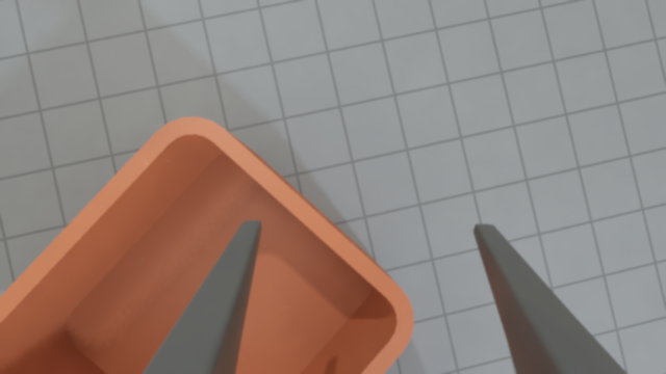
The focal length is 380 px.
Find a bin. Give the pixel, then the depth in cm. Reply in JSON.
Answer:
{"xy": [170, 249], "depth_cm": 20.7}

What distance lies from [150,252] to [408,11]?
20.0 centimetres

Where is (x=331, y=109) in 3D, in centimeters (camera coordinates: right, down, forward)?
(-0.1, -4.4, 21.6)

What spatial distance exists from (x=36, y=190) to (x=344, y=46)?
0.620 ft

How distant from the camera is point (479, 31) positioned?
22.1 cm

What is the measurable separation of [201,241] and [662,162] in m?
0.273

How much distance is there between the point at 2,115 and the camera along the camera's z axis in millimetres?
207

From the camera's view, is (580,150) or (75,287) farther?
(580,150)

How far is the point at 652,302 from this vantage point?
22.3cm

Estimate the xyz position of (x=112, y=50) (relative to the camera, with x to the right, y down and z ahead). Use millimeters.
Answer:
(-123, -76, 211)

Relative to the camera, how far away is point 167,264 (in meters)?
0.206

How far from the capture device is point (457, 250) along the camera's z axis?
8.57 inches

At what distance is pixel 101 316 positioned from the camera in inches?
8.03

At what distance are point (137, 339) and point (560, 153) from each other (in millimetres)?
262

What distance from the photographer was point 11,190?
0.206m

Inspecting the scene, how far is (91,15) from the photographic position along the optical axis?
8.29 inches

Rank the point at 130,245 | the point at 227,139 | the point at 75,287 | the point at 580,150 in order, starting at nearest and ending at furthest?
the point at 227,139 → the point at 75,287 → the point at 130,245 → the point at 580,150

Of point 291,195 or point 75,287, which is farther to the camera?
point 75,287
